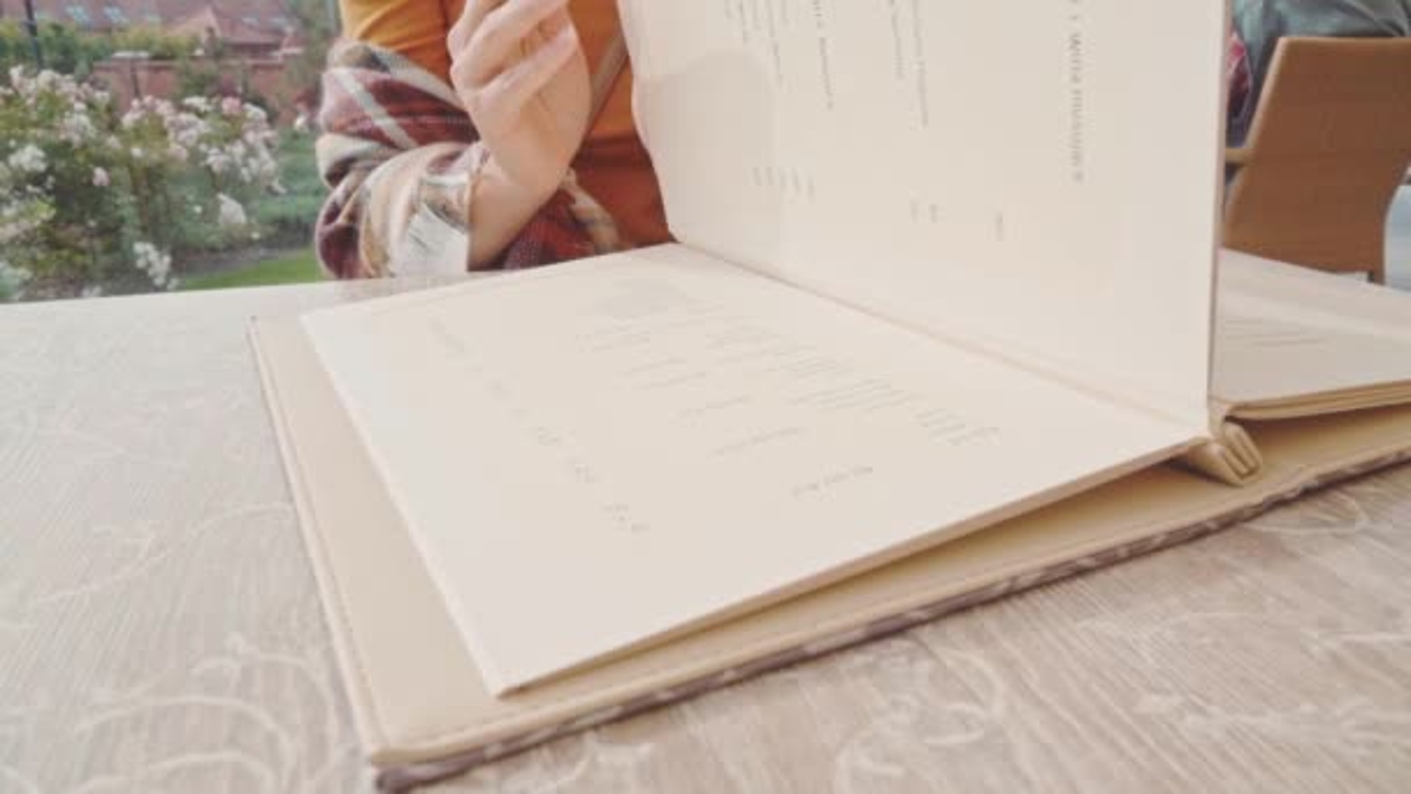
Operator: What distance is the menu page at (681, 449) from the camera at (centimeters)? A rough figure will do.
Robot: 38 centimeters
